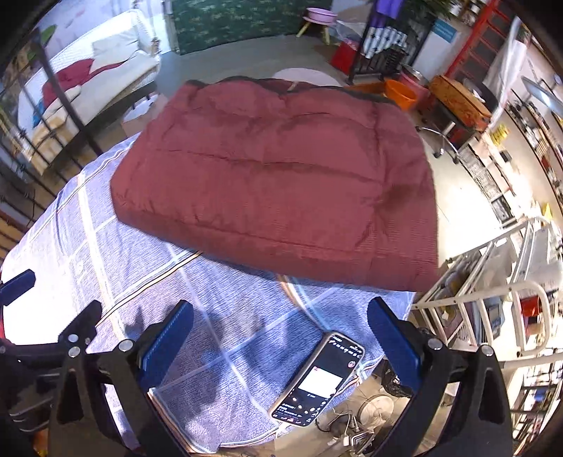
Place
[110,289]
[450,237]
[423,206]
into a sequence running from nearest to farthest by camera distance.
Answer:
[423,206] → [110,289] → [450,237]

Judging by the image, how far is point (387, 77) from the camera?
58.67 inches

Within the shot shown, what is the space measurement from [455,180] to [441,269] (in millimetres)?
894

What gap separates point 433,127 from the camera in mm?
1479

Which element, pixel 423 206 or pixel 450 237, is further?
pixel 450 237

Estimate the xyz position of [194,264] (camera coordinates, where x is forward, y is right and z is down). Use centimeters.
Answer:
(33.2, -14.2, 4.3)

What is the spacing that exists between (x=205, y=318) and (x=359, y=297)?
0.771 feet

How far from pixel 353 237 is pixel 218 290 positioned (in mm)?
219

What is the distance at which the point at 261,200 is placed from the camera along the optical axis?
234 mm

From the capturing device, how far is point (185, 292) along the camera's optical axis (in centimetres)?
31.5

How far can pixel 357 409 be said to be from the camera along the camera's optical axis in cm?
79.4

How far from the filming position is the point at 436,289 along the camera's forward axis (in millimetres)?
859

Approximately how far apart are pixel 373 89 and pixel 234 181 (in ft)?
6.473

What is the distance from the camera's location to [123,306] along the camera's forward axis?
0.956 ft

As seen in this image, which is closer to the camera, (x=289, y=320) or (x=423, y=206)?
(x=423, y=206)

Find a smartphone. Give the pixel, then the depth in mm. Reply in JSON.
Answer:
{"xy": [317, 380], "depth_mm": 274}

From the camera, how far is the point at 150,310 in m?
0.297

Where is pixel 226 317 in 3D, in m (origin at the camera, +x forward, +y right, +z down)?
(0.307, -0.083, 0.121)
